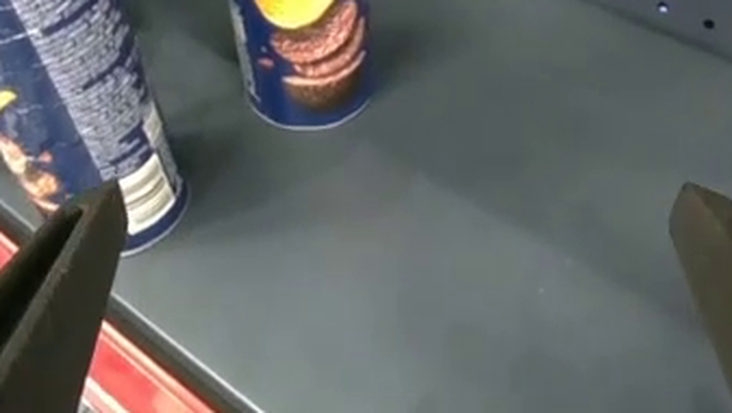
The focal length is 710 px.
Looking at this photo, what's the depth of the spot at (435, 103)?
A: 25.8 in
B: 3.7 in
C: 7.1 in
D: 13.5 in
D
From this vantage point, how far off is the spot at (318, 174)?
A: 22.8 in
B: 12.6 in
B
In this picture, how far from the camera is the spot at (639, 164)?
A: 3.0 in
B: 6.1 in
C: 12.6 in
C
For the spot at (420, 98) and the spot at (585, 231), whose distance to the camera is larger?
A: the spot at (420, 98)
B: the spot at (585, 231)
A
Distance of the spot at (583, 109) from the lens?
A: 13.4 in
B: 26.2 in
A
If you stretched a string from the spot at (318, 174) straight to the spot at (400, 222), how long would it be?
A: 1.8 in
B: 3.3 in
A
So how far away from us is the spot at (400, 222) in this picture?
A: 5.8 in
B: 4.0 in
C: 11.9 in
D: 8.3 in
C
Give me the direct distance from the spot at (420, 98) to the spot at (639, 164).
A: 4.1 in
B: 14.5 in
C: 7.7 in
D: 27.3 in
A
